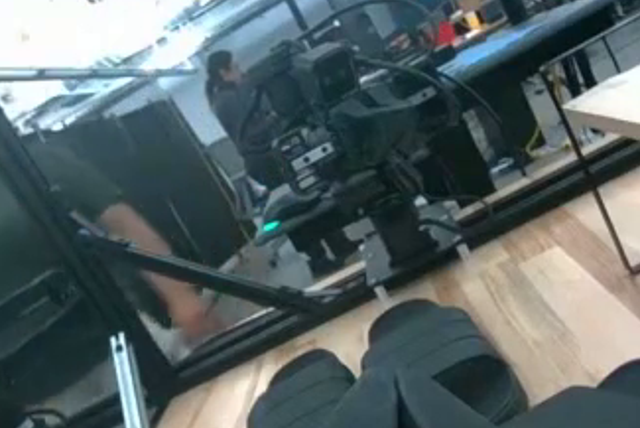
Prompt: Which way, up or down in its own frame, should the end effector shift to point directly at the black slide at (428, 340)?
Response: down

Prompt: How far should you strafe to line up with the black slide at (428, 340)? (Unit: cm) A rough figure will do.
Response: 6 centimetres right

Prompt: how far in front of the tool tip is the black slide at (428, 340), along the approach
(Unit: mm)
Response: 332 millimetres

